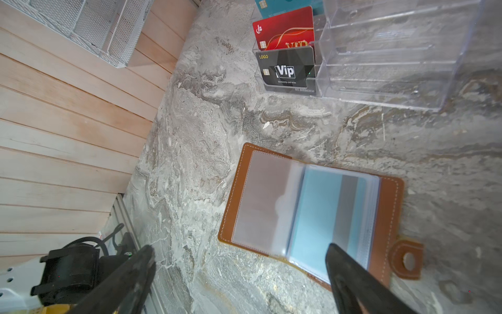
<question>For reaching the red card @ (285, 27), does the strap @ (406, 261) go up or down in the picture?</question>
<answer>up</answer>
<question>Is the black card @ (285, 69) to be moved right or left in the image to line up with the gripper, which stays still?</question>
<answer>left</answer>
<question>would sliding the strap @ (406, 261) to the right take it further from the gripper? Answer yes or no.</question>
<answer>yes</answer>
